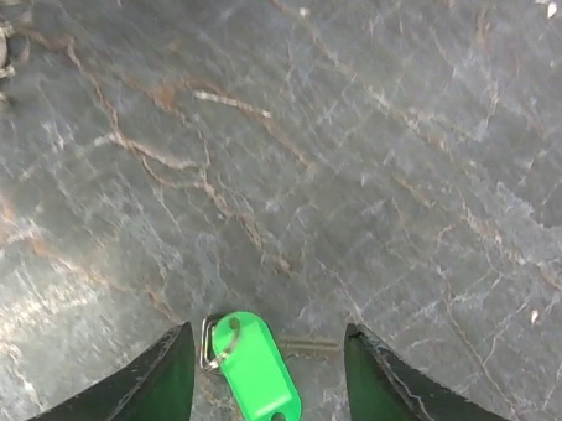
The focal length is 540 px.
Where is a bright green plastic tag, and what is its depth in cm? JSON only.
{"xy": [253, 367], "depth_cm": 19.6}
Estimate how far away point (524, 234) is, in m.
0.233
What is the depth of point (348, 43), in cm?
24.3
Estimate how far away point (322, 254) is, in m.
0.217
